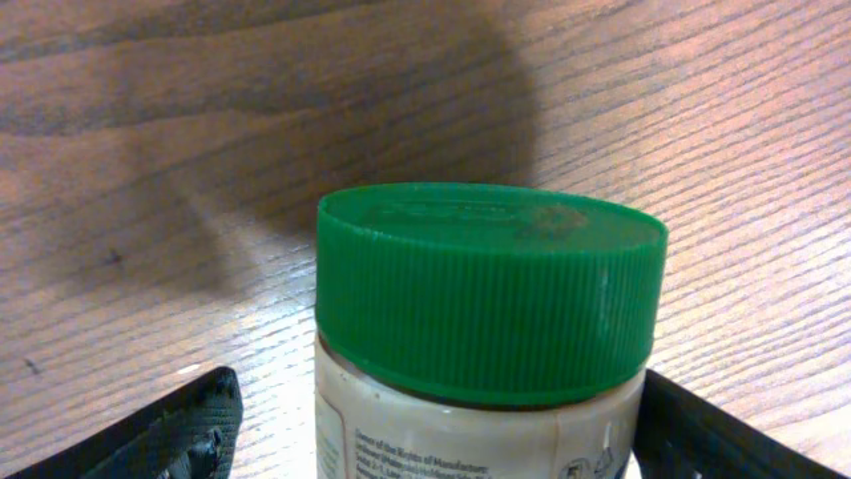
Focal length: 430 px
How far would the fingers have to move in a straight line to touch the jar @ (491, 293)?
Roughly 4.8cm.

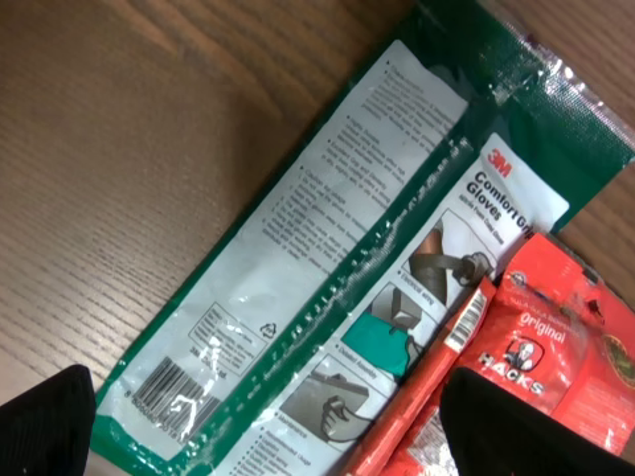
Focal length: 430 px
How far would the fingers have to move in a straight line to touch the green glove package @ (341, 266)?
Roughly 12.6cm.

